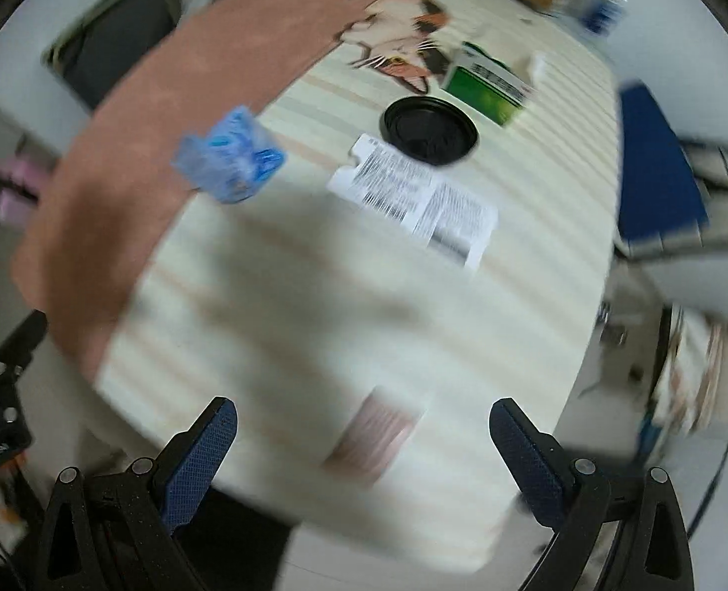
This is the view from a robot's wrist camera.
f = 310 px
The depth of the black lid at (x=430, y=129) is 26.8 cm.
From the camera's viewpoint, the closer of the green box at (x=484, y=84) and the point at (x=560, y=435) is the green box at (x=484, y=84).
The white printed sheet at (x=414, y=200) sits 26.3 cm from the camera.
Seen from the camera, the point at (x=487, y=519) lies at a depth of 23.8 cm.
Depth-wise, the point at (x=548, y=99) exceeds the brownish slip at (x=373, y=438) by 7.3 cm.
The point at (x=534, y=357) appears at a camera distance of 26.1 cm.
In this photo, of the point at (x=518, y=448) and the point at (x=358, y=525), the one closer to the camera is the point at (x=518, y=448).
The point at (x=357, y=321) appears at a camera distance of 24.6 cm.
